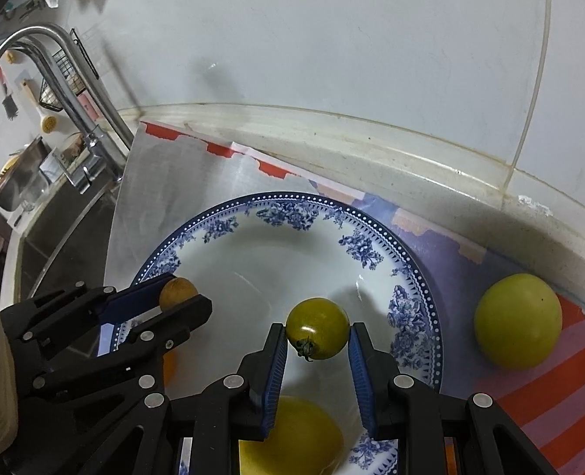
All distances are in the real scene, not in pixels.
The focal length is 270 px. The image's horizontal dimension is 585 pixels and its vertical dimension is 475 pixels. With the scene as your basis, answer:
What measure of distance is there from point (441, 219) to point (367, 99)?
3.22 inches

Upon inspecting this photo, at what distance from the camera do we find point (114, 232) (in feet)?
0.568

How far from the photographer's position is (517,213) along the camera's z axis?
10.3 cm

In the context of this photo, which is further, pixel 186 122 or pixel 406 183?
pixel 186 122

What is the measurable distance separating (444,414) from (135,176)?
0.214m

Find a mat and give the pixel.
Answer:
[576, 373]

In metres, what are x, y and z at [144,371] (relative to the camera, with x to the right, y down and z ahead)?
(-0.063, 0.053, 0.089)

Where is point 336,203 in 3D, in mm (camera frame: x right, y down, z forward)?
(29, -22, 175)

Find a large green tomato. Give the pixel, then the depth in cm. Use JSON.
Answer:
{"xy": [517, 321], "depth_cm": 8.0}

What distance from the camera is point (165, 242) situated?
7.88 inches

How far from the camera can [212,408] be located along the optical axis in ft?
0.200

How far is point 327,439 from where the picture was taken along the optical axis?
0.078 metres

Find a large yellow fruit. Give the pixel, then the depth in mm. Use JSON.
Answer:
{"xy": [292, 452], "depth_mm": 71}

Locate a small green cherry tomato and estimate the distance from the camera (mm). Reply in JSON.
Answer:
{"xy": [318, 336], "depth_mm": 104}

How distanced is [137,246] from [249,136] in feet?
0.417

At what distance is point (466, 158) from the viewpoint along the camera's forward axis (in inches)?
4.57

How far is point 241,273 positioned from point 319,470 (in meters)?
0.128

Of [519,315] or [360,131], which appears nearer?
[519,315]

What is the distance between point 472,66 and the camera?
7.9 cm

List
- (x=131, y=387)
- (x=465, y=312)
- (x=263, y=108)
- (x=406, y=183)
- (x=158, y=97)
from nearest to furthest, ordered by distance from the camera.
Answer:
(x=131, y=387)
(x=465, y=312)
(x=406, y=183)
(x=263, y=108)
(x=158, y=97)

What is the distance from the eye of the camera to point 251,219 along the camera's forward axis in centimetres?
19.2
